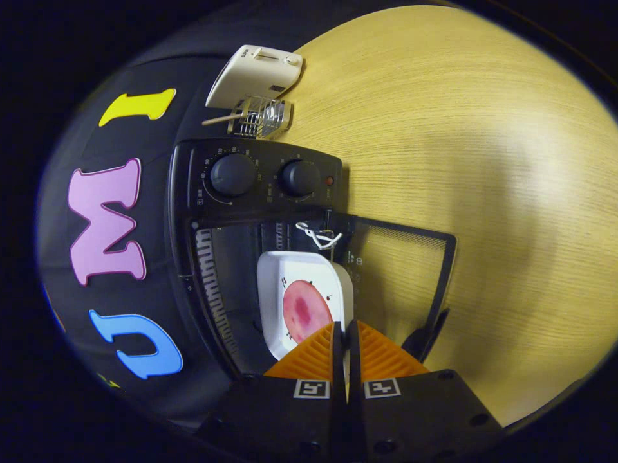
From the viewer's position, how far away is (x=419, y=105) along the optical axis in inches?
6.07

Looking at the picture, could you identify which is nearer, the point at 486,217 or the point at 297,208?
the point at 486,217

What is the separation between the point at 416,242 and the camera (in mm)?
167

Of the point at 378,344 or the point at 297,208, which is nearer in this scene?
the point at 378,344

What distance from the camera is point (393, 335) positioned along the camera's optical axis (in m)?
0.17

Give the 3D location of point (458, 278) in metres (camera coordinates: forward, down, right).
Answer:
(0.134, 0.045, 0.121)

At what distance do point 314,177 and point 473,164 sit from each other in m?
0.14

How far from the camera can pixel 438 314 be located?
13.9 cm

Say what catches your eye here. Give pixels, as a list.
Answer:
- plate (304, 289)

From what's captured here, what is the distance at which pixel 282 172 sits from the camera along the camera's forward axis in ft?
0.59

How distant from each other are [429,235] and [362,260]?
0.08 metres

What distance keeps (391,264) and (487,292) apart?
98 millimetres

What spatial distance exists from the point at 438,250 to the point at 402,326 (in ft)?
0.31

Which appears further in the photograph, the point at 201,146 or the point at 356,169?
the point at 356,169

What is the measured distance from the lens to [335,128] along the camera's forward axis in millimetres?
240

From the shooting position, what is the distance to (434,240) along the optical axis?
0.501ft

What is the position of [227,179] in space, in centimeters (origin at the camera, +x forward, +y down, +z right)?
(14.5, -4.4, -6.4)

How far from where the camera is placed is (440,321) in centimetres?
13.8
